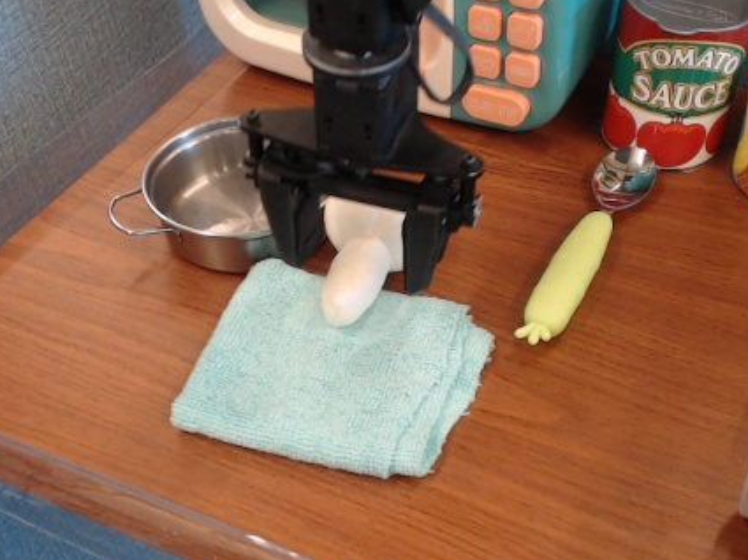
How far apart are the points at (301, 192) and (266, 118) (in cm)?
3.4
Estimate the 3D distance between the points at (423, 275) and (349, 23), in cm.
11.3
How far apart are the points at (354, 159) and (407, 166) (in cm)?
2.1
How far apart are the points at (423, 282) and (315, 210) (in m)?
0.063
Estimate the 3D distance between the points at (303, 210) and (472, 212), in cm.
7.8
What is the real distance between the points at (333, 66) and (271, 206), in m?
0.084
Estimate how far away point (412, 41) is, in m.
0.416
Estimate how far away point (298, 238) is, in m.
0.463
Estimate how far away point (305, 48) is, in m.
0.391
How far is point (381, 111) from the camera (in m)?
0.402
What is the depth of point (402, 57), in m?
0.390
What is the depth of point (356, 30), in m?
0.379
